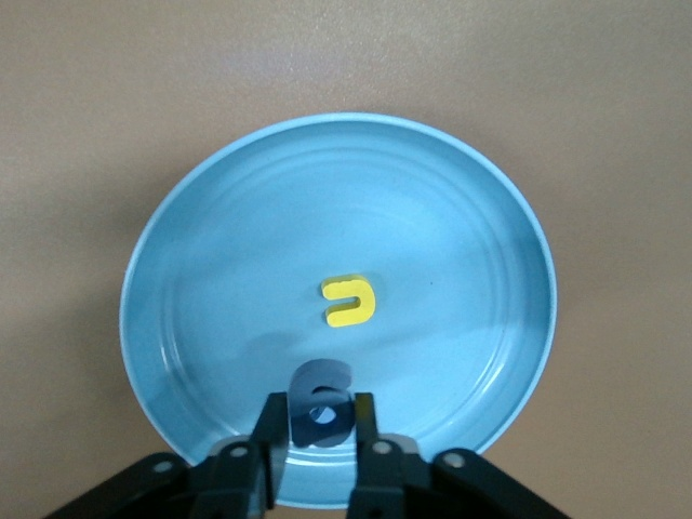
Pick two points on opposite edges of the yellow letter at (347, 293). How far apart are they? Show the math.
Real size: about 2.4 cm
Endpoints: (345, 276), (353, 325)
Size in pixels = sqrt((353 - 345)^2 + (325 - 276)^2) = 50 px
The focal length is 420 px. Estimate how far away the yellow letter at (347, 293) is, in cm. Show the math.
Depth = focal length * real size / size in pixels = 420 * 2.4 / 50 = 20.2 cm
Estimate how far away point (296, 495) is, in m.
0.22
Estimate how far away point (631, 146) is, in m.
0.20
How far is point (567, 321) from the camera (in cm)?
22.9
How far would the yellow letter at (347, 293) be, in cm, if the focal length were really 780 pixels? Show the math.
Depth = focal length * real size / size in pixels = 780 * 2.4 / 50 = 37.4 cm
